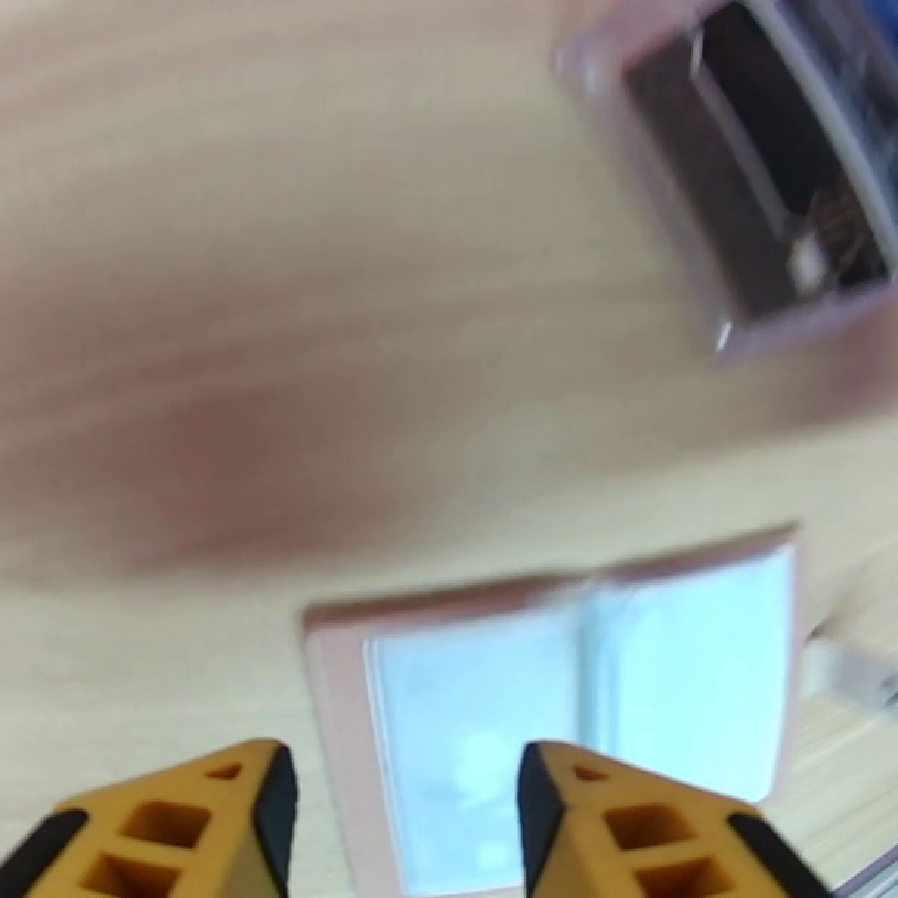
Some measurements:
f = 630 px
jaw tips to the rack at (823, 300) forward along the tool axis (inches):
3.1
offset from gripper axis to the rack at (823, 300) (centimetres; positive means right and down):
(11.2, -6.2)
